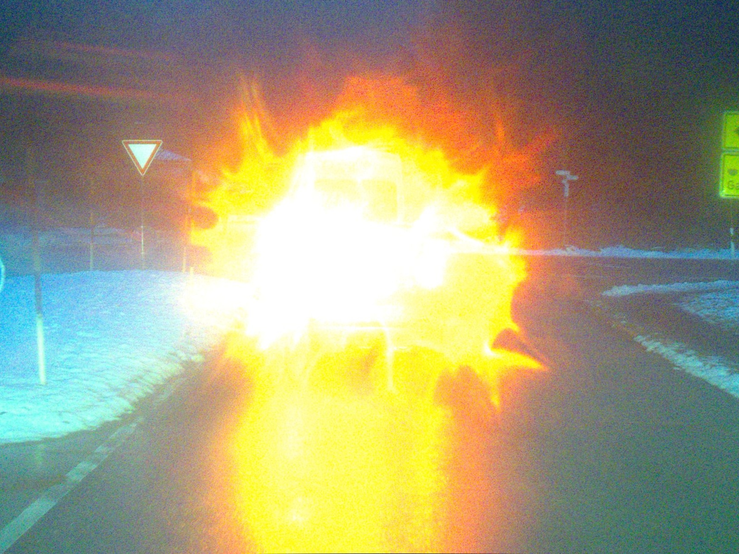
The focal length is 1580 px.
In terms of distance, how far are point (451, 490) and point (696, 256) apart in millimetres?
16187

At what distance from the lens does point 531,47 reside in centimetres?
6711

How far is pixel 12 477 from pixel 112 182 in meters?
23.6

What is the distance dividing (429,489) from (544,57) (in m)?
59.4

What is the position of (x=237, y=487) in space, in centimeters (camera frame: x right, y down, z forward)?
(-77, 122, 920)

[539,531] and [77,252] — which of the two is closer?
[539,531]

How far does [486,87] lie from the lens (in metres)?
68.3

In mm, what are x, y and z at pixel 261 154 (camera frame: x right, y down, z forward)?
(-2271, -2567, 33396)

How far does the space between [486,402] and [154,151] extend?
20.4 metres

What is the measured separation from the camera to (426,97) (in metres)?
71.6

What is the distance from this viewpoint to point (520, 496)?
30.0ft

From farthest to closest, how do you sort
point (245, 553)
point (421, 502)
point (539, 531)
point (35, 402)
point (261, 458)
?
point (35, 402), point (261, 458), point (421, 502), point (539, 531), point (245, 553)

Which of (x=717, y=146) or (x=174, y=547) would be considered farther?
(x=717, y=146)

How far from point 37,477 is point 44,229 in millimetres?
2931

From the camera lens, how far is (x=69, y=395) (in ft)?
39.6

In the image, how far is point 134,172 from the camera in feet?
108

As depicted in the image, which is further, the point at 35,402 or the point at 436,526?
the point at 35,402

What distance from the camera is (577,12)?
65709mm

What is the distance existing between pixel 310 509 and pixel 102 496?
1.16 m

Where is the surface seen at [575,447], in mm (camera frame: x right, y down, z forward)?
(1465, 1202, 11245)

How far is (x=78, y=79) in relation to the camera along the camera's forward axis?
32760 mm

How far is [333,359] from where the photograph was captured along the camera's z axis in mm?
15805

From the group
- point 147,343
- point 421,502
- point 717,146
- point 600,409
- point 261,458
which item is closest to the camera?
point 421,502
